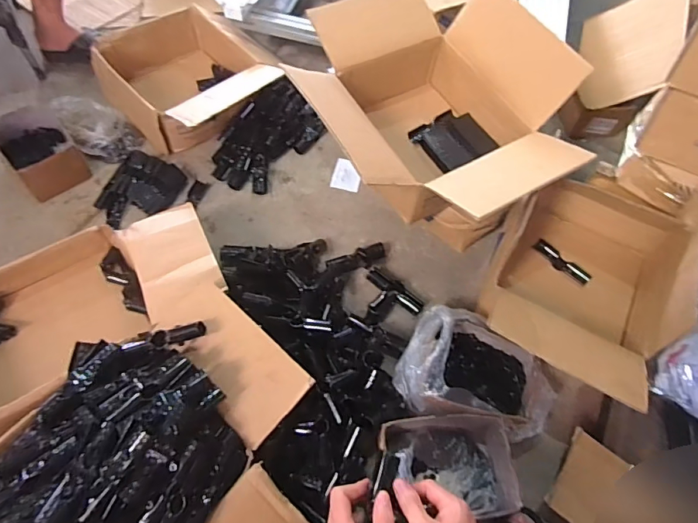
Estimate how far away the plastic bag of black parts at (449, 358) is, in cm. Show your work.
Endpoints: (403, 350), (552, 407)
True span ~ 28.5 cm
Span in the image = sqrt((552 - 403)**2 + (407 - 350)**2) = 160 px
Focal length ~ 470 px
Distance from the camera = focal length * true span / span in the image = 470 * 28.5 / 160 = 83.7 cm
